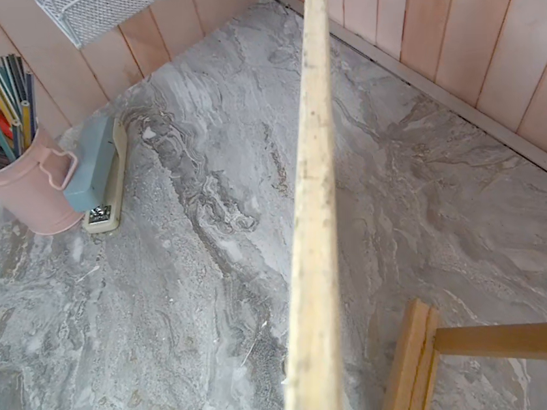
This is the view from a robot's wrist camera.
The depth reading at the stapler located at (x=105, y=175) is 57 centimetres.
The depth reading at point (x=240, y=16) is 76 centimetres.
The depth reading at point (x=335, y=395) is 7 centimetres.
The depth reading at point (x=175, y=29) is 76 centimetres.
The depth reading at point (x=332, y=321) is 8 centimetres.
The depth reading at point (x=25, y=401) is 47 centimetres.
